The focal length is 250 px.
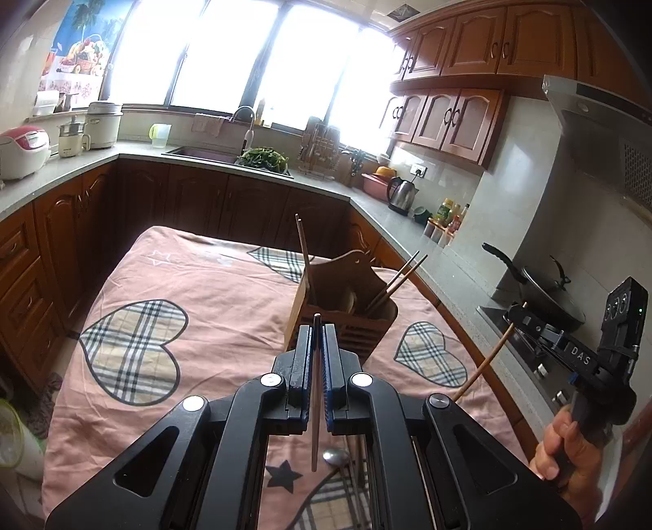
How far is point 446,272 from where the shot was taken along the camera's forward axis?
0.848 metres

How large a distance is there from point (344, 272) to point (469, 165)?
3.607ft

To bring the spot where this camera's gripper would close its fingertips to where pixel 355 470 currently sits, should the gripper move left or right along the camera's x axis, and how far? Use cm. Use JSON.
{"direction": "right", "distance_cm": 5.4}

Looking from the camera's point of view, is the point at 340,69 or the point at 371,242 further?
the point at 340,69

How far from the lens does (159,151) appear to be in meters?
1.186

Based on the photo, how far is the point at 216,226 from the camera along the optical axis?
1375mm

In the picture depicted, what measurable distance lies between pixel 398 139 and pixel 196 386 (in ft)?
5.666

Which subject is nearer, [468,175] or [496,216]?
[496,216]

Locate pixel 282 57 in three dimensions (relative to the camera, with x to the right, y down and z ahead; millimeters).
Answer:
(-253, -1680, 1479)

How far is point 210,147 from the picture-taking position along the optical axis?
1565mm

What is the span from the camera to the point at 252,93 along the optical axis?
158.4 centimetres

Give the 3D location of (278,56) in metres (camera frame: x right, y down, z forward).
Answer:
(-0.279, -1.680, 1.471)

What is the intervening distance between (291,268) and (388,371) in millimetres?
335

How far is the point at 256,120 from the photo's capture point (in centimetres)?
155.5

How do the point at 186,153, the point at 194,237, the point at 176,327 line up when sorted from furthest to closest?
the point at 186,153 > the point at 194,237 > the point at 176,327

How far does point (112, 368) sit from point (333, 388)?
0.339 metres

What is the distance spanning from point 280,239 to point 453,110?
4.137 ft

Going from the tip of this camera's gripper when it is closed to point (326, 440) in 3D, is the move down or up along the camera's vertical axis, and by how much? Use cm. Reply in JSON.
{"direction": "down", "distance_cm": 19.4}

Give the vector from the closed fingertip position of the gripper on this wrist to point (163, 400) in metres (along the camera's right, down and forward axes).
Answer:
(-0.189, 0.131, 0.111)

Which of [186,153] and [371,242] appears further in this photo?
[186,153]

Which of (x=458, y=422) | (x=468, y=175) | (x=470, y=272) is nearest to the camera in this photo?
(x=458, y=422)

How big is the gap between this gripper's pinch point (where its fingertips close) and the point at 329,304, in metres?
0.266

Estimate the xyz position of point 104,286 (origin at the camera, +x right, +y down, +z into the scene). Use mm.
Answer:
(-421, 39, 374)

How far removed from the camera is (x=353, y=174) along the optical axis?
5.732 feet

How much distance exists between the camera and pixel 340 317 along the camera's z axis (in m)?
0.350

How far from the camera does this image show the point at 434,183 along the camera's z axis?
1.506 metres

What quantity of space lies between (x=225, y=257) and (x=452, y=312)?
63.3cm
